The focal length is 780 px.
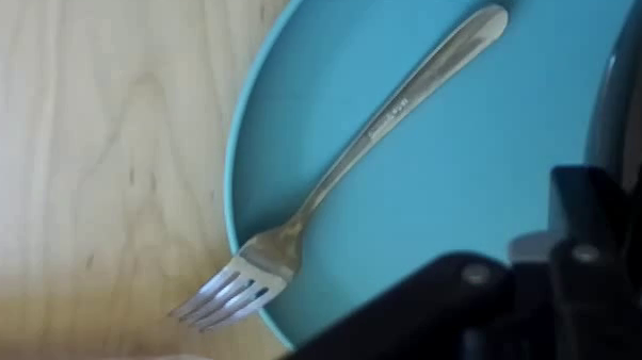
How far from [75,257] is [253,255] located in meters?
0.064

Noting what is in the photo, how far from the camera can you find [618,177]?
14.6 cm

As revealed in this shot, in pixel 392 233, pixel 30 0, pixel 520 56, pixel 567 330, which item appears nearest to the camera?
pixel 567 330

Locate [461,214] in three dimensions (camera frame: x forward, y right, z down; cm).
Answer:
(30.7, 5.6, 1.4)

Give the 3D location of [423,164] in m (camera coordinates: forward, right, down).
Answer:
(0.291, 0.039, -0.006)

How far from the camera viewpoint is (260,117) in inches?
10.58

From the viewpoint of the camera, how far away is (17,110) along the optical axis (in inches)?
10.49

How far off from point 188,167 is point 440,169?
0.297 feet

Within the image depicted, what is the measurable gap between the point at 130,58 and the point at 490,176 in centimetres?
13.6

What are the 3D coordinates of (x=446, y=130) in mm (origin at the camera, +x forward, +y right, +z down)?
(284, 46, -18)

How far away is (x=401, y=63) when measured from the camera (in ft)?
0.874

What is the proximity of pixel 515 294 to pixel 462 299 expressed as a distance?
0.043ft

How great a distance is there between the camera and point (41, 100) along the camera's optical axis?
0.265 meters

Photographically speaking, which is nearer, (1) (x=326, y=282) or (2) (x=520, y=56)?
(2) (x=520, y=56)

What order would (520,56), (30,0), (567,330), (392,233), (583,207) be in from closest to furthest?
(567,330)
(583,207)
(30,0)
(520,56)
(392,233)

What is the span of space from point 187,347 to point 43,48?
5.33 inches

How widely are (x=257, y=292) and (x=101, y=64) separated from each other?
0.318 feet

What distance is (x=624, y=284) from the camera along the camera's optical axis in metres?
0.110

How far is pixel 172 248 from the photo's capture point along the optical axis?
0.303 m

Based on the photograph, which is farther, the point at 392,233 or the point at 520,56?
the point at 392,233

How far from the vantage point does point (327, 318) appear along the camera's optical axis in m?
0.320

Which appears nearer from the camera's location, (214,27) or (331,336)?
(331,336)

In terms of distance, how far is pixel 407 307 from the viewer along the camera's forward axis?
112 mm
